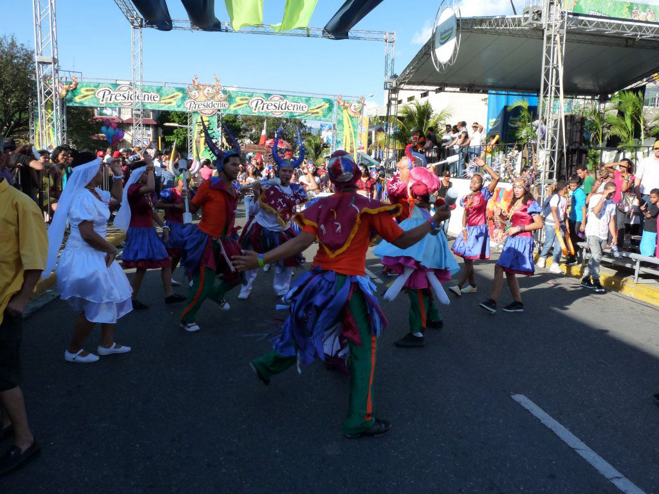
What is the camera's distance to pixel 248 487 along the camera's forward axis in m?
2.88

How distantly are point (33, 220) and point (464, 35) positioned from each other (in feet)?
49.9

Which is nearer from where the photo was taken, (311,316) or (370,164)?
(311,316)

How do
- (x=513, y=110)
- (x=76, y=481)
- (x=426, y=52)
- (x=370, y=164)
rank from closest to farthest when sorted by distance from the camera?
1. (x=76, y=481)
2. (x=370, y=164)
3. (x=426, y=52)
4. (x=513, y=110)

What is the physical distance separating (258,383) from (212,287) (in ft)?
5.29

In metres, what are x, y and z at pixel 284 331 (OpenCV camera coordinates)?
(-0.32, 0.60, 3.72)

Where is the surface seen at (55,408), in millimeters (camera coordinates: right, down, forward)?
(-1974, 1160, 3777)

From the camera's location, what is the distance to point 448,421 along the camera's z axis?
3711mm

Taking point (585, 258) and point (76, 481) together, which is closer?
point (76, 481)

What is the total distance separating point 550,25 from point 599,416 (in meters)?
10.4

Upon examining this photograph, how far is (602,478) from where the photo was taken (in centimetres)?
305

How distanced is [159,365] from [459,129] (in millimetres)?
15003

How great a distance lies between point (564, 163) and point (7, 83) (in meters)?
29.4

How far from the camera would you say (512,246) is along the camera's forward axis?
6.73 meters

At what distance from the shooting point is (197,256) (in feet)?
18.0

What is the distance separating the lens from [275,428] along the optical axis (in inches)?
140

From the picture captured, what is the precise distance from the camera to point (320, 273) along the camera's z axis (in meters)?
3.62

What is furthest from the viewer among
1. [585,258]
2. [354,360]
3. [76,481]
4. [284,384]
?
[585,258]

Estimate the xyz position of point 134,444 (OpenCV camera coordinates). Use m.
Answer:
(-1.22, 1.24, 3.30)

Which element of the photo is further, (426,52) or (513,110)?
(513,110)

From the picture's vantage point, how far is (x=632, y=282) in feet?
28.2

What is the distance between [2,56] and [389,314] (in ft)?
103

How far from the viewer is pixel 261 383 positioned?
4.30 m
